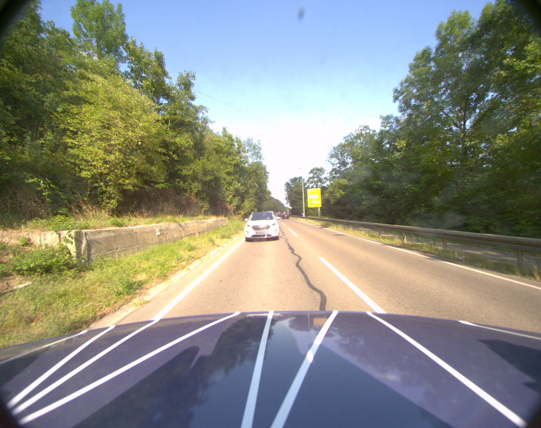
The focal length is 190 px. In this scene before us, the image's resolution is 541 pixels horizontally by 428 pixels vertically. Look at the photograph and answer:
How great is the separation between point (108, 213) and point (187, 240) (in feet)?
12.0

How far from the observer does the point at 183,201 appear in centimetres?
1487

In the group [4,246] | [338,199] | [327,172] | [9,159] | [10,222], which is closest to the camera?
[4,246]

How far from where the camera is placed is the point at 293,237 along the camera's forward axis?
41.0ft

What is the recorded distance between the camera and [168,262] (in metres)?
6.43

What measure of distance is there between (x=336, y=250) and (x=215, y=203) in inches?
634

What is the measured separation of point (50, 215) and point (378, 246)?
40.3 ft

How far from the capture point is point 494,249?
4.96 meters

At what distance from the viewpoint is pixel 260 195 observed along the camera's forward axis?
41649 mm

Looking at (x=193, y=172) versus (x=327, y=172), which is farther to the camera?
(x=327, y=172)

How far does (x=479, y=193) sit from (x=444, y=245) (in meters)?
3.11

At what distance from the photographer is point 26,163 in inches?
265

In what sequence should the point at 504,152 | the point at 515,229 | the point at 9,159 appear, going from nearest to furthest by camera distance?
1. the point at 504,152
2. the point at 9,159
3. the point at 515,229

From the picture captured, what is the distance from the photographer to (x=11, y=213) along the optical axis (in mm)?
5236

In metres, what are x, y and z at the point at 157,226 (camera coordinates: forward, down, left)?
(8.33, 0.44, 5.00)

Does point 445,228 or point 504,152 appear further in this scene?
point 445,228

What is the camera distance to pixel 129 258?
6.35 m

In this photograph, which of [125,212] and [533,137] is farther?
[125,212]

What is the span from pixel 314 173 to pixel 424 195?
4586cm

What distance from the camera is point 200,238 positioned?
39.1 ft

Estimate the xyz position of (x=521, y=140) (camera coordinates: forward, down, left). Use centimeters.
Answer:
(697, -276, -917)

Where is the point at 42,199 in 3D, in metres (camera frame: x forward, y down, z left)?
(6.14, -0.54, 7.40)

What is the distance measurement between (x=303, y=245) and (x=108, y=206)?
28.7ft
